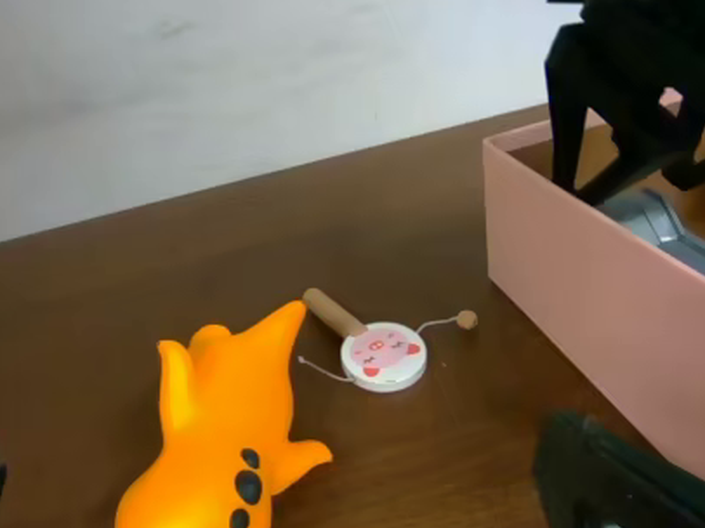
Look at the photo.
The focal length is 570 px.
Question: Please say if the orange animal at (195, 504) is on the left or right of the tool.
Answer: left

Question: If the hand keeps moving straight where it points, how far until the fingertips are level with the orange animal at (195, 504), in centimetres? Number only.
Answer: 7.6

